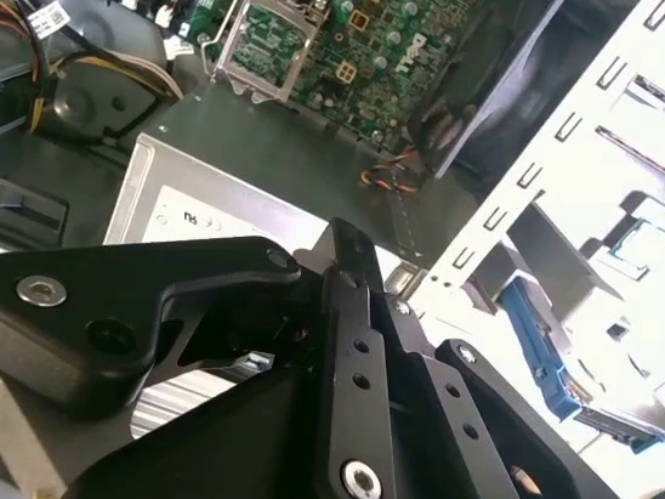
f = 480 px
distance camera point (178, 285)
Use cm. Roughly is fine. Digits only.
9
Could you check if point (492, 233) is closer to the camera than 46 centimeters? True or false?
True
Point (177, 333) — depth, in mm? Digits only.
92
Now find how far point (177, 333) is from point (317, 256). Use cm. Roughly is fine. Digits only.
5
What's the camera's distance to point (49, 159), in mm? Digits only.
319
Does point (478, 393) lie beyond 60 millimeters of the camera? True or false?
True
